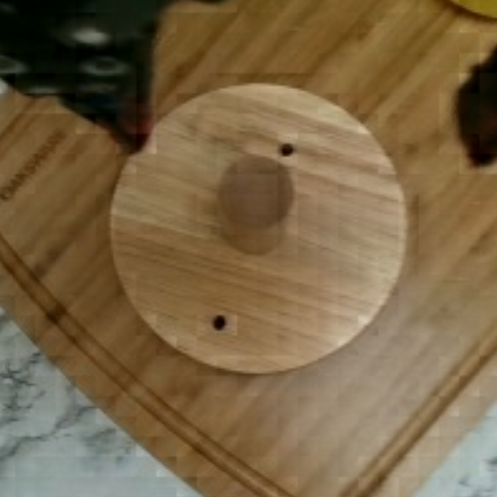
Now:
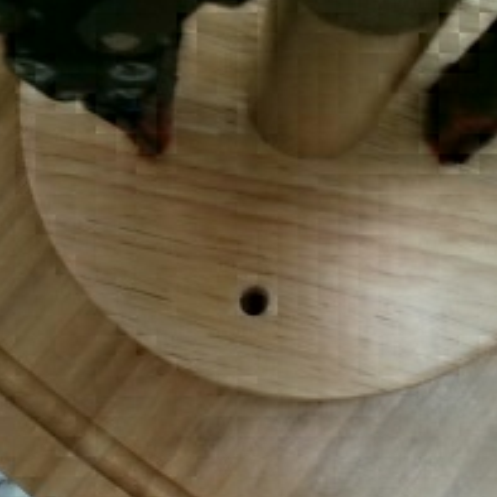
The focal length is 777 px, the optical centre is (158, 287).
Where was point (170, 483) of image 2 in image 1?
[174, 412]
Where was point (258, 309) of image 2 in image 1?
[221, 327]
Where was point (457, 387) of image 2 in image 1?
[326, 372]
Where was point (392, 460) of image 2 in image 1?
[288, 407]
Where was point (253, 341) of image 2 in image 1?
[218, 343]
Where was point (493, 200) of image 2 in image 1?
[339, 281]
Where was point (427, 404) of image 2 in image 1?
[309, 380]
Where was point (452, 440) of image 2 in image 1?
[321, 399]
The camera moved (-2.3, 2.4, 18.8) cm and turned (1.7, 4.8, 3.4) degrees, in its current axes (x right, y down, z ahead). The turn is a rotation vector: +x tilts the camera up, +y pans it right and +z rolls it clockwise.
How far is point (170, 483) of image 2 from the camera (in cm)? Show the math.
Same point in image 1: (174, 412)
Lens distortion: small
Corrected for the turn = (174, 412) rotated by (-1.7, -4.8, -3.4) degrees = (117, 437)
Shift in x = 117 - 170 = -53 px
Pixels from centre = 117 - 158 = -41 px
Depth = (focal length × move right - pixels from centre × move ahead) / shift = (777 × (-2.3) - (-41) × 18.8) / (-53) = (-1787.1 - (-770.8)) / (-53) = -1016.3 / (-53) = 19.2 cm
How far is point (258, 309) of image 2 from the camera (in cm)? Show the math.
Same point in image 1: (221, 327)
Lens distortion: small
Corrected for the turn = (221, 327) rotated by (-1.7, -4.8, -3.4) degrees = (159, 348)
Shift in x = 159 - 258 = -99 px
Pixels from centre = 159 - 158 = 1 px
Depth = (focal length × move right - pixels from centre × move ahead) / shift = (777 × (-2.3) - 1 × 18.8) / (-99) = (-1787.1 - 18.8) / (-99) = -1805.9 / (-99) = 18.2 cm
